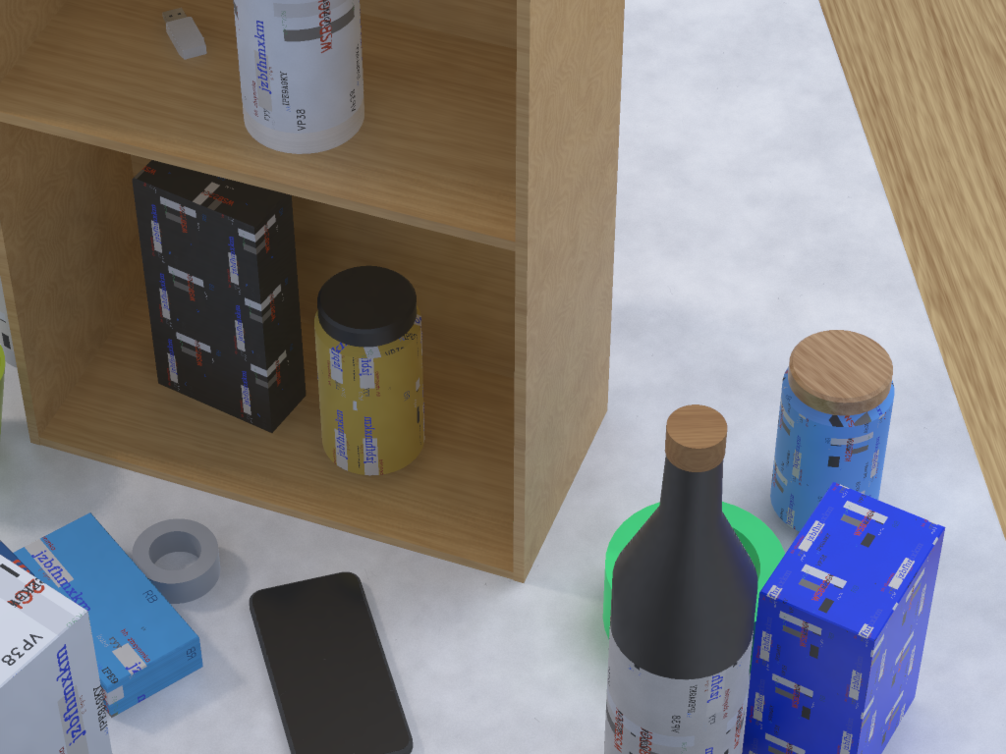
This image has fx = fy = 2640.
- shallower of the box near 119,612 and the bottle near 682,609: the bottle
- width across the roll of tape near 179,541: 0.05 m
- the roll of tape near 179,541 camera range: 1.63 m
